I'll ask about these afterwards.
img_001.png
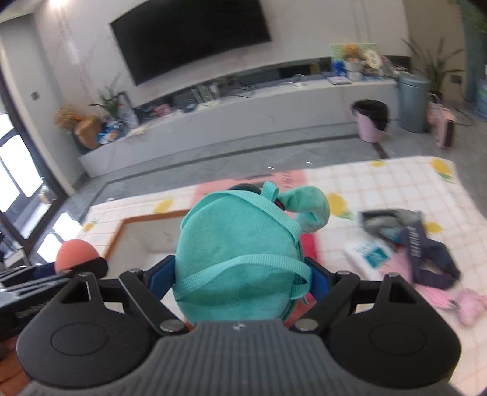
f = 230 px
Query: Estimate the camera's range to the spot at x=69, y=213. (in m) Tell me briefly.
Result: Its depth is about 1.82 m.
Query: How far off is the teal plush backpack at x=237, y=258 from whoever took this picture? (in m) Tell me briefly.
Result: About 0.11 m.
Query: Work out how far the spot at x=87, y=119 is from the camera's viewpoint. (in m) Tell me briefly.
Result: 1.82 m.
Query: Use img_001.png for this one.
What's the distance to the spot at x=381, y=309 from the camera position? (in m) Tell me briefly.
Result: About 0.06 m from the camera.
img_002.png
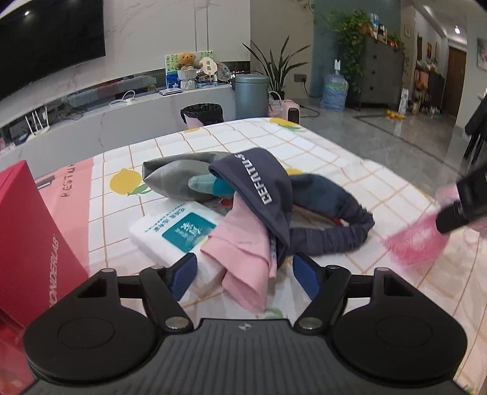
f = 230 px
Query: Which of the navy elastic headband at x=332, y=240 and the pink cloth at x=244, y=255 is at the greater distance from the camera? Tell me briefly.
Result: the navy elastic headband
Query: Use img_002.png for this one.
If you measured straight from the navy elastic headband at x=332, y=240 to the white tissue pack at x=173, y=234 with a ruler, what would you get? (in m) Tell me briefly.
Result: ~0.13 m
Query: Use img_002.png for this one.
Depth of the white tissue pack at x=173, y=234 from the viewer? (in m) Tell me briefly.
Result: Depth: 0.18 m.
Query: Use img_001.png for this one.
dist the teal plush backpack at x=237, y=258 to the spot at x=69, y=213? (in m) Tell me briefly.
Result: My estimate is 2.41 m.
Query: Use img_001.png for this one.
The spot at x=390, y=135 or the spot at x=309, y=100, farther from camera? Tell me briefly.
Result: The spot at x=309, y=100 is farther.
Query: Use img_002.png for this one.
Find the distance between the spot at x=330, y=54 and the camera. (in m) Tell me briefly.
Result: It's roughly 1.95 m from the lens.
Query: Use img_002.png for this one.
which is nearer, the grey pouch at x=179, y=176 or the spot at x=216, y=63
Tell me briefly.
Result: The nearer one is the grey pouch at x=179, y=176.
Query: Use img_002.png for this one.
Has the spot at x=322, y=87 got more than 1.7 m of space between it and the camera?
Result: yep
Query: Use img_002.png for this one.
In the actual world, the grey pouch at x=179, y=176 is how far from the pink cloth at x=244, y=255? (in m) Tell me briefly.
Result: About 0.09 m.
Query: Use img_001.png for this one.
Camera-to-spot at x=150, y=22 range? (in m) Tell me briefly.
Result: 1.22 m from the camera.
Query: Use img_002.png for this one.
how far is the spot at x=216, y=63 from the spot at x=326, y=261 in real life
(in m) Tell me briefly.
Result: The distance is about 1.75 m.
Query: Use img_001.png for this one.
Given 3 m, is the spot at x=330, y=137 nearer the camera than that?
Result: yep
